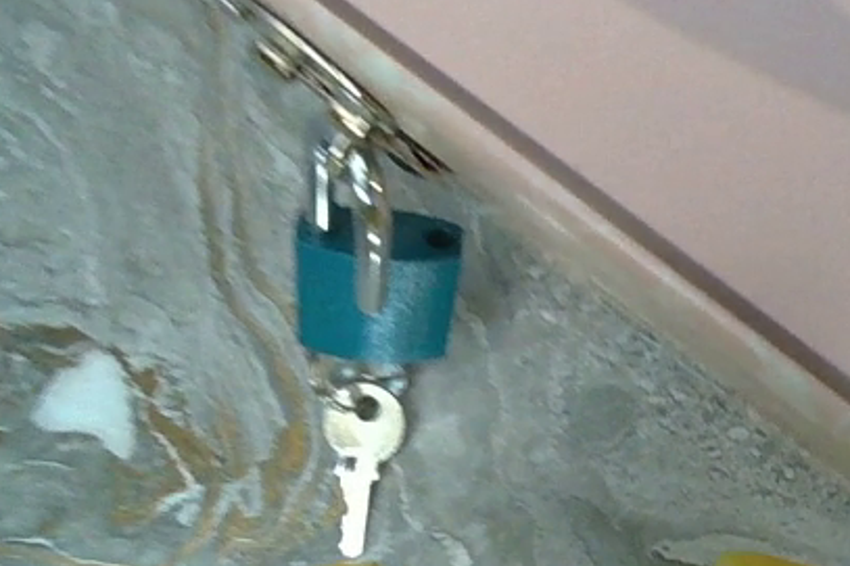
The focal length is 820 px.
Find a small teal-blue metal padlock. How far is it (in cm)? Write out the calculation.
Location: (376, 268)
Edges: (296, 248), (460, 263)
Span in the image = √((460 − 296)² + (263 − 248)²) = 165 px
Real span ≈ 2.6 cm
Depth = focal length × real span / span in the image = 820 × 2.6 / 165 = 12.9 cm
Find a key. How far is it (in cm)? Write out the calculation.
Location: (362, 429)
Edges: (365, 383), (365, 531)
Span in the image = 531 − 383 = 148 px
Real span ≈ 2.6 cm
Depth = focal length × real span / span in the image = 820 × 2.6 / 148 = 14.4 cm
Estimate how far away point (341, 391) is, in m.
0.149
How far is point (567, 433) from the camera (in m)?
0.143
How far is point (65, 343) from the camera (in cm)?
15.7
